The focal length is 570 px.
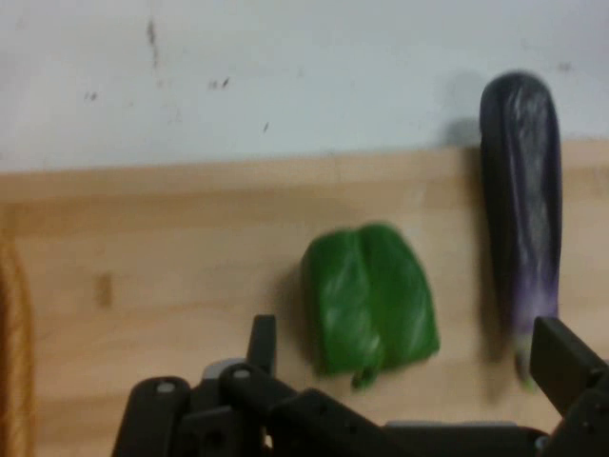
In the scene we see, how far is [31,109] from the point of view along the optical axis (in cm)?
38.0

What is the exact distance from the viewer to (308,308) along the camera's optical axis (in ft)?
0.99

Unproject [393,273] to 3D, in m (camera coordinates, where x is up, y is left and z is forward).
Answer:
(-0.023, -0.044, 0.289)

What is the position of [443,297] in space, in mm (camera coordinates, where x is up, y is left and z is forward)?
(-42, -84, 347)

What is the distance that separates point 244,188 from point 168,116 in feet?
0.26

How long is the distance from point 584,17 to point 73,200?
391 millimetres

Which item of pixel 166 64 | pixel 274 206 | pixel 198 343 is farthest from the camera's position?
pixel 166 64

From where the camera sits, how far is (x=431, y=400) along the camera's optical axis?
32.7 centimetres

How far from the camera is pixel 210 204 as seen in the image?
1.161 ft

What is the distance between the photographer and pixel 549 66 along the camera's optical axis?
1.389ft

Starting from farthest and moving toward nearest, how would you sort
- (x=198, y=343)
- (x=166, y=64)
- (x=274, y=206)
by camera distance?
(x=166, y=64), (x=274, y=206), (x=198, y=343)

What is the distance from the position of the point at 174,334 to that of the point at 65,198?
106mm

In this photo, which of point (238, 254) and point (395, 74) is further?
point (395, 74)

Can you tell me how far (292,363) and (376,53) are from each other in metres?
0.23

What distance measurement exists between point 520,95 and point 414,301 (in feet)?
0.51

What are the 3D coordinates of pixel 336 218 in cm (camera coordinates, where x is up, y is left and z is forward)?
(0.6, -2.0, 35.8)

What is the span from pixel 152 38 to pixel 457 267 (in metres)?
0.26

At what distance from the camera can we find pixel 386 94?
1.332 ft

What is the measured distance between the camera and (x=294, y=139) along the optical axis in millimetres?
389

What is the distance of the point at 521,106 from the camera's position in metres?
0.35

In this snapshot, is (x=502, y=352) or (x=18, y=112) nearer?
(x=502, y=352)

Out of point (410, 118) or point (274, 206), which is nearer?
point (274, 206)

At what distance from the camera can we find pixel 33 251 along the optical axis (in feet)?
1.10
